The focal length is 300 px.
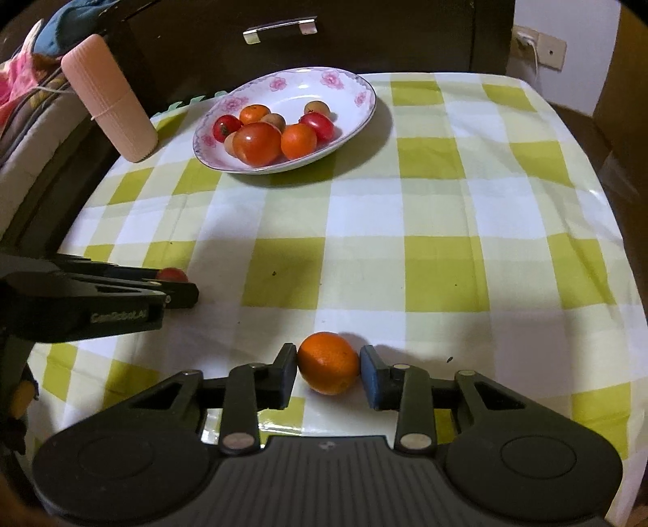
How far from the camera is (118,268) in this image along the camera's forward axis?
0.181 metres

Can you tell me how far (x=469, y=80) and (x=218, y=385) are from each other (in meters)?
0.391

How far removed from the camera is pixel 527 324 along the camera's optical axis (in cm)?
16.2

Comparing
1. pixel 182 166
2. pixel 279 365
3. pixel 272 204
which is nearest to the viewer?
pixel 279 365

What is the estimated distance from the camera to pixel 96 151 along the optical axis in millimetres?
329

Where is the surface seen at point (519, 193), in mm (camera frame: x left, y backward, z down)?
(-157, -201, -71)

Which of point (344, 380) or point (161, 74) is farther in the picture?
point (161, 74)

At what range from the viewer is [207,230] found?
245 millimetres

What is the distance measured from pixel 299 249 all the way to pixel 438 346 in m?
0.118

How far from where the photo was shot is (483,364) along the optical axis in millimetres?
159

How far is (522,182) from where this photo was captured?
20.3cm

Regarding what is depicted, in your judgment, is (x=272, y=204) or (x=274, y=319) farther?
(x=272, y=204)

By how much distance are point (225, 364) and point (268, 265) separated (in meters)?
0.078

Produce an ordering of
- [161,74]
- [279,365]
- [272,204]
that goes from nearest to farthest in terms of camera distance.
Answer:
[279,365], [272,204], [161,74]

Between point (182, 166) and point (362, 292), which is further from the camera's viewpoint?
point (182, 166)

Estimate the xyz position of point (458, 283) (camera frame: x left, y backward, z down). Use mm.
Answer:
(-87, -185, 2)

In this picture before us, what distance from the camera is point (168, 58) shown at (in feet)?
1.008

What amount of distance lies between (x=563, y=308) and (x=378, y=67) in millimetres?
338

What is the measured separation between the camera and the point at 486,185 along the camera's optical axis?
0.213 meters

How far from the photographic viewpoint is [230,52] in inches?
12.01

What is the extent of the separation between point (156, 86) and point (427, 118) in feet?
1.354

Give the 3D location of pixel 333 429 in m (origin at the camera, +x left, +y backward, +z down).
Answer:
(-0.004, -0.160, 0.085)

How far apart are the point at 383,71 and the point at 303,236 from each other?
0.264m
